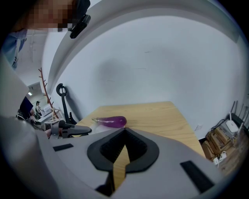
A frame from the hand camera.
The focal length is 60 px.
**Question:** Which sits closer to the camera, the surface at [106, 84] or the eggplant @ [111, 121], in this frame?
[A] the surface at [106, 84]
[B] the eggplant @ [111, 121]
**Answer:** [B] the eggplant @ [111, 121]

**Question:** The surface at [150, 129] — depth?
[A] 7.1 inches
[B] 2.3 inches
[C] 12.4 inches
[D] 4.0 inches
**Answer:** [A] 7.1 inches

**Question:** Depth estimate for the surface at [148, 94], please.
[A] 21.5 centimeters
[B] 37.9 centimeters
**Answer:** [B] 37.9 centimeters

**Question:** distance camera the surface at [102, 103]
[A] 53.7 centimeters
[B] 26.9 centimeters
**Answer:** [A] 53.7 centimeters

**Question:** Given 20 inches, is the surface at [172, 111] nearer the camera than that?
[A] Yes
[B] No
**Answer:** [A] Yes

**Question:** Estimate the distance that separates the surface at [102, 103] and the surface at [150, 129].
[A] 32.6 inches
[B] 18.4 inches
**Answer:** [B] 18.4 inches

